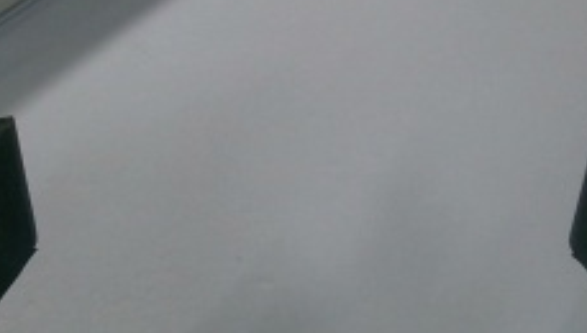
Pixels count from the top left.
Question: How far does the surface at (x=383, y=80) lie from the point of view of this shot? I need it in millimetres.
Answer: Roughly 189mm.

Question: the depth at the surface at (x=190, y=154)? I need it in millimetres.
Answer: Roughly 173mm.

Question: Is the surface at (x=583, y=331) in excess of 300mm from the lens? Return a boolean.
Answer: False

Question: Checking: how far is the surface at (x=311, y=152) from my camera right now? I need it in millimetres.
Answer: Roughly 173mm.

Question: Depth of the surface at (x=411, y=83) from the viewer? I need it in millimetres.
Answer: Roughly 189mm.

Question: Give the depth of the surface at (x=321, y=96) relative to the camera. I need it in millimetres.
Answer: Roughly 186mm.

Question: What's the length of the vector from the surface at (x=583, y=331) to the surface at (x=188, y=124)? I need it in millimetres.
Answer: Roughly 125mm.

